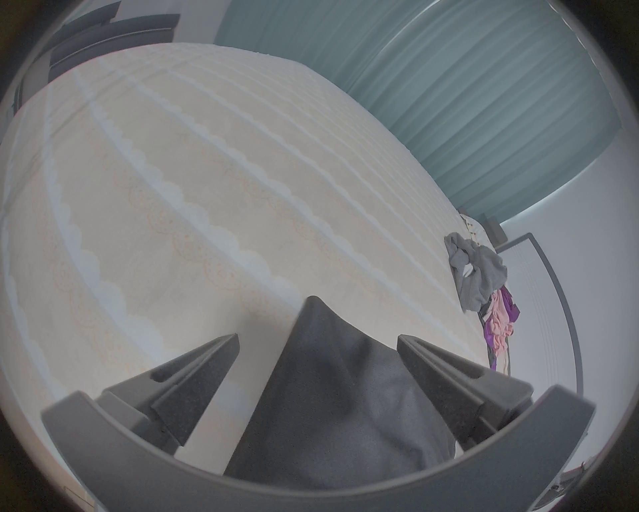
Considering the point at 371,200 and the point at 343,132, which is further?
the point at 343,132

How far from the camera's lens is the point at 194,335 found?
8.0cm

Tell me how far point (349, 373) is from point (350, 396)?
1.7 centimetres

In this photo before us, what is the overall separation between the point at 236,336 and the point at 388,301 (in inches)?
6.11

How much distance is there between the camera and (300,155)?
206mm

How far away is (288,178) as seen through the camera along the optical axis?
0.571 ft

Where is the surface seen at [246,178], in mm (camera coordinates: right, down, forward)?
(-66, -71, 145)

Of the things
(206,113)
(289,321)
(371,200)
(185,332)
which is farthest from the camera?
(371,200)

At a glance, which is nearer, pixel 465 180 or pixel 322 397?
pixel 322 397

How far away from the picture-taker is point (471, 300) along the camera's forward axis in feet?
0.955

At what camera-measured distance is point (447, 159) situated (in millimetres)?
1030

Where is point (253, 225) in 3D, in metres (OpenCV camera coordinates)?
(-0.051, -0.024, 0.131)

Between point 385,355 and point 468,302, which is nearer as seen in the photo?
point 385,355

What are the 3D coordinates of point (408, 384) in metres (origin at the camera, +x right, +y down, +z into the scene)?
(0.084, 0.119, 0.126)

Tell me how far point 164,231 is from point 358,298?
0.544ft

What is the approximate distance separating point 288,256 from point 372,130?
2.194 ft

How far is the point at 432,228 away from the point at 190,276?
49.0 centimetres

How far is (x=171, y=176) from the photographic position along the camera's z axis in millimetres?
105

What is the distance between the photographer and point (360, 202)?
233 mm

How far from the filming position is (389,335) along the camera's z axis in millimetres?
160

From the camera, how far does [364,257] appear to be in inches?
7.36

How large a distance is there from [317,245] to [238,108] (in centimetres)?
22.9

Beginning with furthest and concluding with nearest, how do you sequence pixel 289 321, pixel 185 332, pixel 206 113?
pixel 206 113 → pixel 289 321 → pixel 185 332
